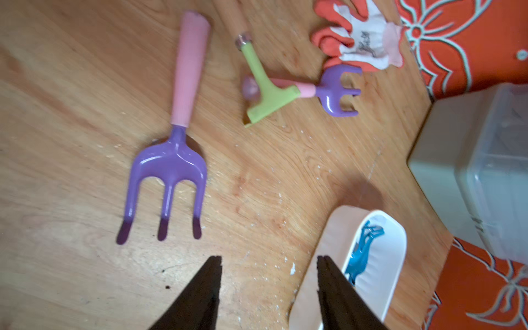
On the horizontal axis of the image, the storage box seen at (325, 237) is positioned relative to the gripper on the right.
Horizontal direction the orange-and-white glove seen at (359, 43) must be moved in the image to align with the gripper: left.
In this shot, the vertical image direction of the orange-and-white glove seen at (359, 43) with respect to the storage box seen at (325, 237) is up.
